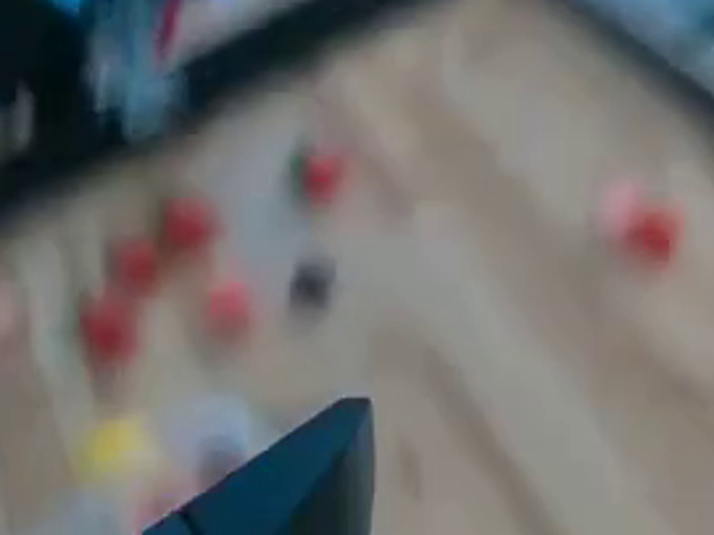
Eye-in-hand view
* **the surface at (612, 383) camera range:** 446 mm.
* **the produce at (188, 227) camera range:** 626 mm.
* **the surface at (501, 80) camera range:** 628 mm.
* **the surface at (422, 256) camera range:** 545 mm.
* **the surface at (667, 483) camera range:** 402 mm.
* **the surface at (659, 343) camera range:** 450 mm.
* **camera-to-surface at (85, 251) distance:** 656 mm.
* **the surface at (85, 251) / the surface at (422, 256) distance:** 259 mm.
